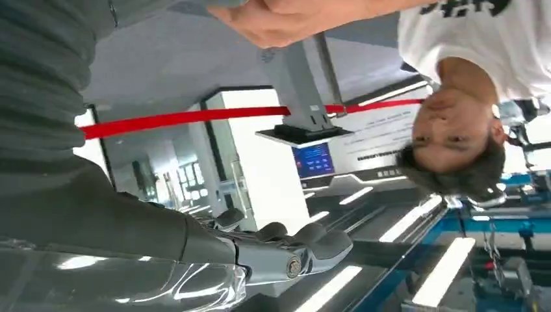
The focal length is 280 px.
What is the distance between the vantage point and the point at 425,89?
761.2 cm
